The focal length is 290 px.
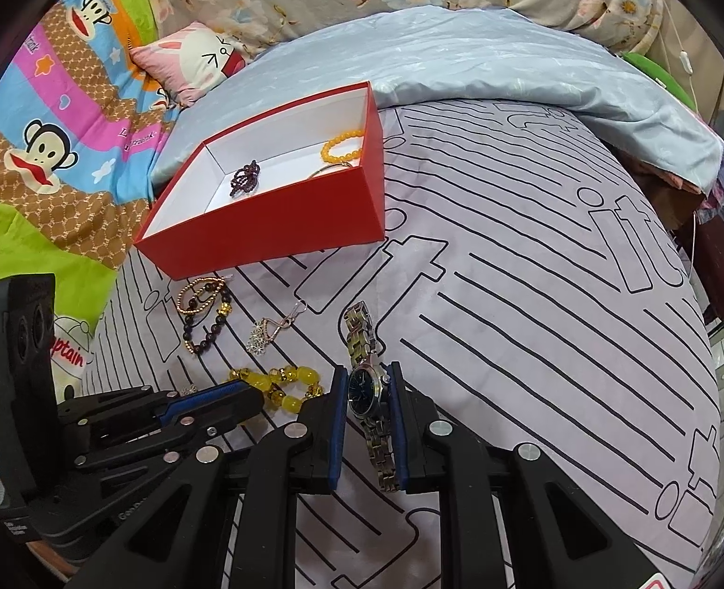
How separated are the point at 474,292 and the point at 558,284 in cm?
5.8

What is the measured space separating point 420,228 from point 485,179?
0.258ft

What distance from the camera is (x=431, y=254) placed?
19.3cm

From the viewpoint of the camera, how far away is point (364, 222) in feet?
0.64

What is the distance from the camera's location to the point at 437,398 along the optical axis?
147 mm

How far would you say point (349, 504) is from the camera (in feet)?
0.42

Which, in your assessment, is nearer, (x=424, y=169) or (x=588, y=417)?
(x=588, y=417)

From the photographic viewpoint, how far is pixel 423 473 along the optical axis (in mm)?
64

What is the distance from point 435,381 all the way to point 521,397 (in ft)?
0.16

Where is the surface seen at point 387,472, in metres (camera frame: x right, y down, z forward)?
(0.010, 0.072, 0.102)

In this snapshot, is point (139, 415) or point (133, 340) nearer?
point (139, 415)

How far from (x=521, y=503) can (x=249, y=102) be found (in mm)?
602

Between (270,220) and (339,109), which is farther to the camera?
(339,109)

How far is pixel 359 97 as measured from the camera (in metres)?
0.27

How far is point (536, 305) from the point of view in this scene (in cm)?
15.4

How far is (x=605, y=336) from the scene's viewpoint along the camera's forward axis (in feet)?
0.42

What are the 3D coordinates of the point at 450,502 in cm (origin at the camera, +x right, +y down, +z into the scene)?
(1.9, 4.6, 5.0)
